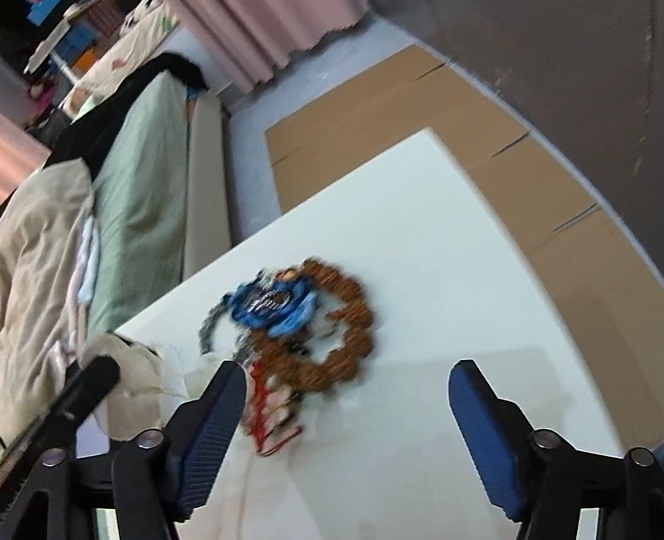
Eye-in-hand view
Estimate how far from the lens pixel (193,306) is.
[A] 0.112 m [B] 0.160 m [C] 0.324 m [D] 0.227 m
C
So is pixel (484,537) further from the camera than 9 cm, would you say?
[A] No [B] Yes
B
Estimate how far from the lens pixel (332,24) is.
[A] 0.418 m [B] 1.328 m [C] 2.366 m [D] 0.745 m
B
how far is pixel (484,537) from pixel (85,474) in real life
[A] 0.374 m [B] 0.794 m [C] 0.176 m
C
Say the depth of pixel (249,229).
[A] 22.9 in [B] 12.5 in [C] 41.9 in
C
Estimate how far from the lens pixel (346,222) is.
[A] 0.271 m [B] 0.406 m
A
